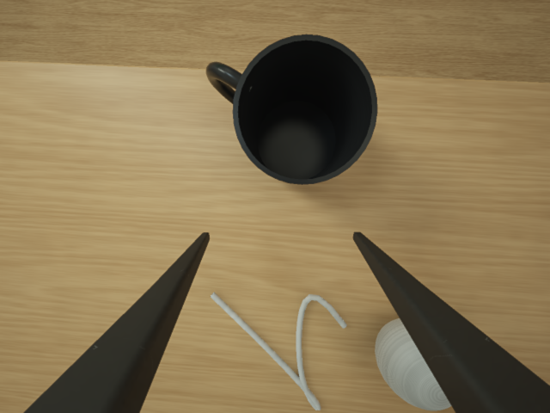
Distance between the ball near x=407, y=368 and the mug near x=301, y=107 please
A. 51.2 cm
B. 23.6 cm
C. 241.4 cm
D. 111.2 cm
Answer: B.
Can you tell me whether pixel x=196, y=32 or pixel x=369, y=317 is closer to the camera?
A. pixel x=196, y=32
B. pixel x=369, y=317
Answer: B.
What depth would a depth sensor at the camera report for the ball near x=407, y=368?
A. 12.2 cm
B. 17.2 cm
Answer: B.
What's the depth to the mug near x=301, y=107?
A. 20.5 cm
B. 28.8 cm
C. 14.6 cm
Answer: A.
Please tell me the depth of pixel x=247, y=369 as seen from the camera.
A. 24.1 cm
B. 2.7 cm
C. 5.6 cm
D. 11.6 cm
Answer: A.
